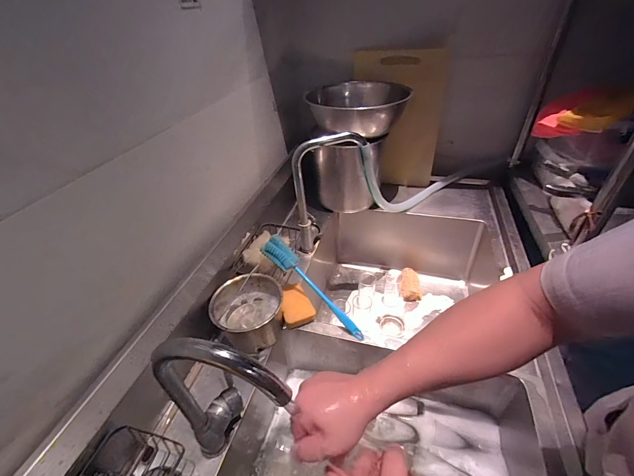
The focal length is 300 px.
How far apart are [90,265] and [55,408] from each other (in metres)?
0.207

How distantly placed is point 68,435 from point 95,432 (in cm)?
3.1

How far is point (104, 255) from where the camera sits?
1.717 feet

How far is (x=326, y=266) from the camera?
50.57 inches

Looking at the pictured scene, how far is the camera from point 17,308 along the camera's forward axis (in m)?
0.394

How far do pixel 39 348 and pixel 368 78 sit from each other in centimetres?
123.6

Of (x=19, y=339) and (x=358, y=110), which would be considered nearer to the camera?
(x=19, y=339)

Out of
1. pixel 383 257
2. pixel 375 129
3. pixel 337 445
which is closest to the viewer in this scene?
pixel 337 445

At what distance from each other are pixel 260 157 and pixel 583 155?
95.8 cm

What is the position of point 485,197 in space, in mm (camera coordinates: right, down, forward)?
(627, -150, 1135)

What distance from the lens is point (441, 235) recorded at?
3.685 ft

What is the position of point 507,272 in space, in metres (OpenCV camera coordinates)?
(0.514, 0.092, 0.820)

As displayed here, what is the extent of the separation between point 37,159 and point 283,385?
1.325 feet

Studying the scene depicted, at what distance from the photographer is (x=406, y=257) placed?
1248mm

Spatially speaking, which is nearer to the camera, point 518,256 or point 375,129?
point 518,256

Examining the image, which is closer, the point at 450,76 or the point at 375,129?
the point at 375,129

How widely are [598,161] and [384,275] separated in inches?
29.05

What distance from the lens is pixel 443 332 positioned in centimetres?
36.1

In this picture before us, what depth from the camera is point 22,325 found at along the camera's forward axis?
39.6 centimetres

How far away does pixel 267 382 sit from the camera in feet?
1.040

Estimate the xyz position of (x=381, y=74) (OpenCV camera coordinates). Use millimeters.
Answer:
(249, -630, 1175)

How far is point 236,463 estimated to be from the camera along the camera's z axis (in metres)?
0.662

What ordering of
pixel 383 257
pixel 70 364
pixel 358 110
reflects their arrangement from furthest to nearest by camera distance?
pixel 383 257, pixel 358 110, pixel 70 364
